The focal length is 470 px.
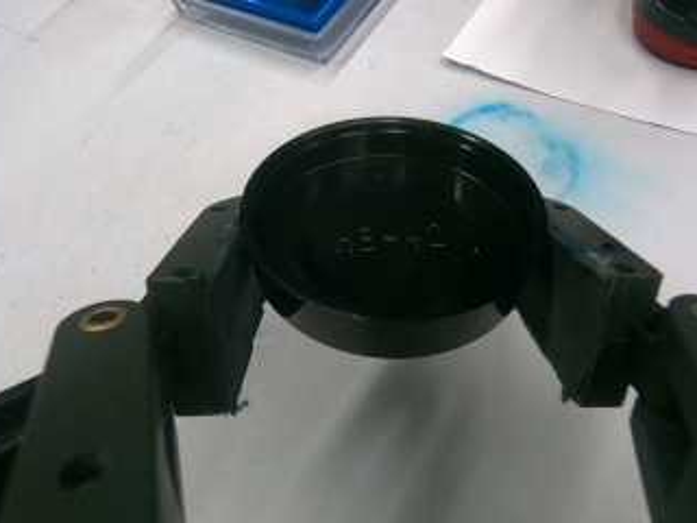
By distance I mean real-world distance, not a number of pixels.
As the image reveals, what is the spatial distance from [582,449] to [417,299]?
0.064 metres

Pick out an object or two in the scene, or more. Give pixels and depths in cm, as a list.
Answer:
- round black cap (393,234): 9.9 cm

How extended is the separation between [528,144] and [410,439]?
0.102 m

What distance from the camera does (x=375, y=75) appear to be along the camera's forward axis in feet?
0.605

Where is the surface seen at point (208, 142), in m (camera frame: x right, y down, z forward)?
(-0.055, -0.046, 0.185)

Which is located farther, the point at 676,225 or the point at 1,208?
the point at 1,208

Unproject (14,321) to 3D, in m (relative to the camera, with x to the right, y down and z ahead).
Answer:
(-0.115, 0.021, 0.164)

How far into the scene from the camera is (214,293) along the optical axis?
7.3cm

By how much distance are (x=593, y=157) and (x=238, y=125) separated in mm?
129

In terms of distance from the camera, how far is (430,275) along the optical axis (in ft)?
0.306

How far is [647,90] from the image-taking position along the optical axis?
0.516 feet

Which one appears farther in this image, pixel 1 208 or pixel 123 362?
pixel 1 208

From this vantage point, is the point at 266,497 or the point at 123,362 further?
the point at 266,497

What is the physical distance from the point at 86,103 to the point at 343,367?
0.170 metres

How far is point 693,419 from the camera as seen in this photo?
0.183ft

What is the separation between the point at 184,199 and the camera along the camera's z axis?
0.571 feet

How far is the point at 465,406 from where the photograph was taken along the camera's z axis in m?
0.124

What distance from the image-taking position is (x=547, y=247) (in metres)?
0.087
